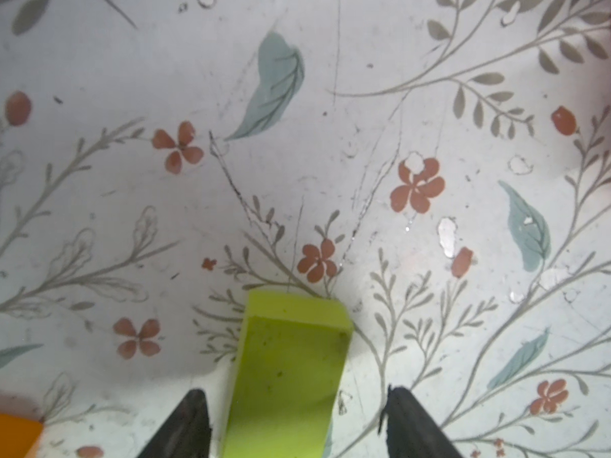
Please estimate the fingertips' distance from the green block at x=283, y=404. Around 5mm
